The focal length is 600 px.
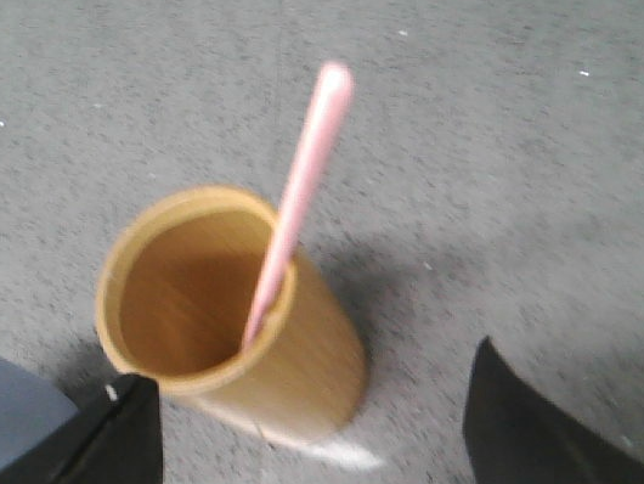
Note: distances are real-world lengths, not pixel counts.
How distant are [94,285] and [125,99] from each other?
0.16 metres

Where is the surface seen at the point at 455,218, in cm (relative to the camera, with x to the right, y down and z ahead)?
(7.7, -1.4, 35.3)

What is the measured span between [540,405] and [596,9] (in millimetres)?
373

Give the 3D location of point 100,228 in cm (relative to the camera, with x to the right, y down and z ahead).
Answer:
(-15.9, -1.0, 42.5)

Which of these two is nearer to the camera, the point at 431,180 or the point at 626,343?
the point at 626,343

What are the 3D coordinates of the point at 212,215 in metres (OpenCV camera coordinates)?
(-0.046, -0.011, 0.250)

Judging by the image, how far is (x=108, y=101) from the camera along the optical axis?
483 mm

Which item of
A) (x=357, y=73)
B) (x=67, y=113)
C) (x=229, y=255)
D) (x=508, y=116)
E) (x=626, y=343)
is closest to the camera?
(x=229, y=255)

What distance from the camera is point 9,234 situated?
1.467 feet

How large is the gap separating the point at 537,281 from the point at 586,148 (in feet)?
0.28

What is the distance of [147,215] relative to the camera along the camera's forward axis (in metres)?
0.25

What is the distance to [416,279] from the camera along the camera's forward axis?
13.49 inches

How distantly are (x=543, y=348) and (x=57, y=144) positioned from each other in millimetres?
388

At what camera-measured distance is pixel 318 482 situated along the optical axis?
306mm

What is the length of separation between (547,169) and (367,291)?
0.408ft

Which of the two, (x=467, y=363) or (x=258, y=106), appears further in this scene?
(x=258, y=106)

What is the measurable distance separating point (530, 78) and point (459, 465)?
0.24 metres

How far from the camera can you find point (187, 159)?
431 millimetres

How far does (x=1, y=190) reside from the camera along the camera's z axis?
471 millimetres

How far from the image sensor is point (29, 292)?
0.42 metres

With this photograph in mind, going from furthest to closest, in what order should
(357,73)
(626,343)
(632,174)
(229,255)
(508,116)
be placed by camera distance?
(357,73)
(508,116)
(632,174)
(626,343)
(229,255)

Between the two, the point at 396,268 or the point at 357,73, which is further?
the point at 357,73

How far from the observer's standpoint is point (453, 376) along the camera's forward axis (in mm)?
312
